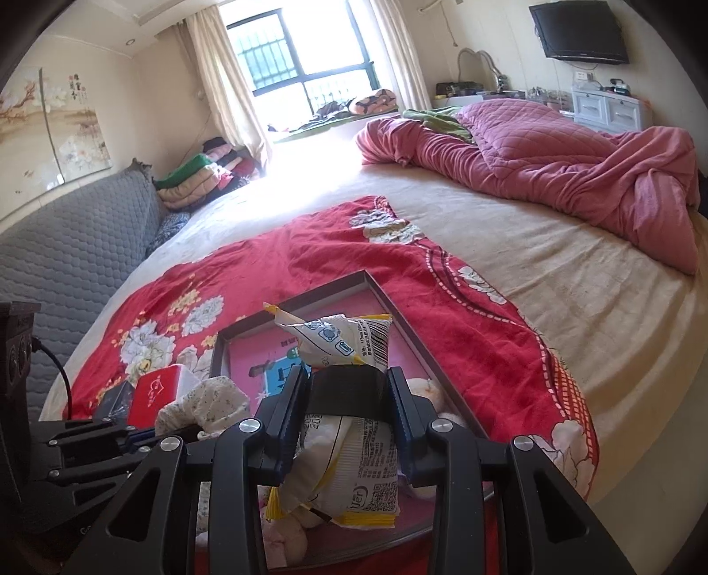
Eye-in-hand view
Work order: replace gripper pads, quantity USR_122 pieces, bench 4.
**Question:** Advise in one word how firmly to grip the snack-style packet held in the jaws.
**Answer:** Gently

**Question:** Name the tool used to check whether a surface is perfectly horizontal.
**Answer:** A spirit level

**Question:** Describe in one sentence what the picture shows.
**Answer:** A black gripper holds a white and yellow packet above a shallow box on a bed, in a bright room with a window and a wall-mounted screen.

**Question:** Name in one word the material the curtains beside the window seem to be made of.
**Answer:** Fabric

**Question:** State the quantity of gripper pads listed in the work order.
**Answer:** USR_122 pieces

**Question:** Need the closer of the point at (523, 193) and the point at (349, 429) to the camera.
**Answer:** The point at (349, 429).

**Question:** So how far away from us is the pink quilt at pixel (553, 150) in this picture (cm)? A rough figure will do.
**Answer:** 42 cm.

